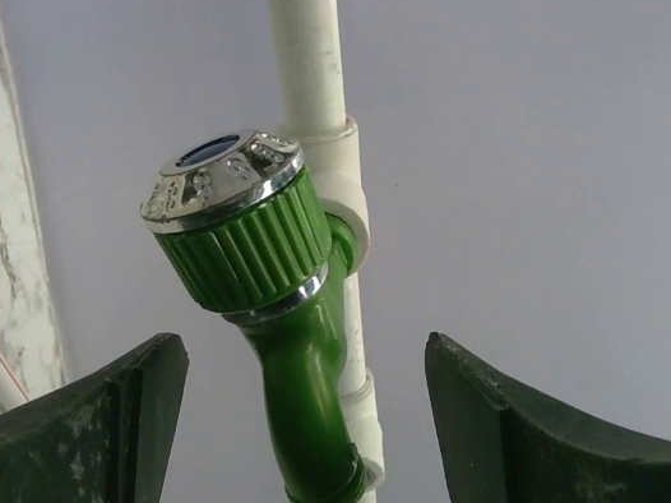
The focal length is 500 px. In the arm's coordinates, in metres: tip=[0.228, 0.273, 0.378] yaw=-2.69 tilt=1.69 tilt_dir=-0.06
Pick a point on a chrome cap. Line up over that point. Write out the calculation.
Chrome cap: pixel (235, 171)
Going straight down, the gripper lands: left of the image
Gap right in the image ≈ -0.031 m (measured parallel to the ground, though from here the point appears right of the landing spot)
Gap up in the image ≈ -0.056 m
Image right, in the arm's axes = (cos(yaw), sin(yaw)) = (cos(-2.69), sin(-2.69)) = (-0.900, -0.436)
Image up, in the arm's axes = (-sin(yaw), cos(yaw)) = (0.436, -0.900)
Move = gap right × image right + gap up × image up = -0.031 × (-0.900, -0.436) + (-0.056) × (0.436, -0.900) = (0.003, 0.064) m
Goal = tip + move = (0.228, 0.273) + (0.003, 0.064) = (0.231, 0.337) m
Length of the move = √(0.003² + 0.064²) = 0.064 m
Lined up already (within 0.02 m)? 0.064 ≥ 0.02, so no
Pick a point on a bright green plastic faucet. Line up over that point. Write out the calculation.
Bright green plastic faucet: pixel (232, 211)
Going straight down, the gripper lands: left of the image
Gap right in the image ≈ -0.023 m (measured parallel to the ground, though from here the point appears right of the landing spot)
Gap up in the image ≈ -0.056 m
Image right, in the arm's axes = (cos(yaw), sin(yaw)) = (cos(-2.69), sin(-2.69)) = (-0.900, -0.436)
Image up, in the arm's axes = (-sin(yaw), cos(yaw)) = (0.436, -0.900)
Move = gap right × image right + gap up × image up = -0.023 × (-0.900, -0.436) + (-0.056) × (0.436, -0.900) = (-0.004, 0.060) m
Goal = tip + move = (0.228, 0.273) + (-0.004, 0.060) = (0.224, 0.333) m
Length of the move = √((-0.004)² + 0.060²) = 0.060 m
Lined up already (within 0.02 m)? 0.060 ≥ 0.02, so no
